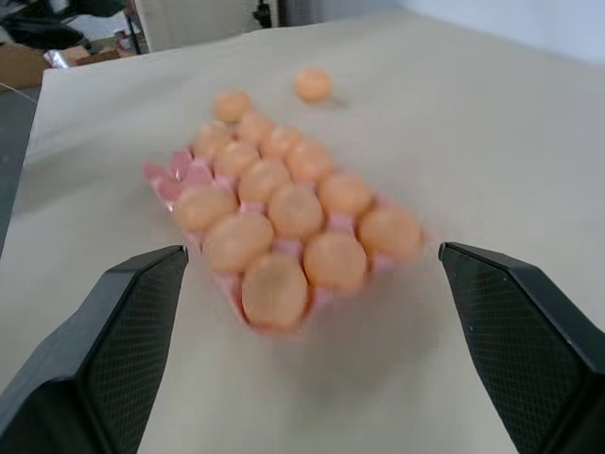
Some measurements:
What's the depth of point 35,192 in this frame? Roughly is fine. 37 cm
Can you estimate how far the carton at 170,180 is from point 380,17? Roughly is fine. 71 cm
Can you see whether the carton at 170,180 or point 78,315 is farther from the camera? the carton at 170,180
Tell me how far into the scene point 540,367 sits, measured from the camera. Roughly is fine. 6 cm
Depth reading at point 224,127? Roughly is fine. 45 cm
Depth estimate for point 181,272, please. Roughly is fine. 10 cm
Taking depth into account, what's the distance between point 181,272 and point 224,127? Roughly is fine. 38 cm
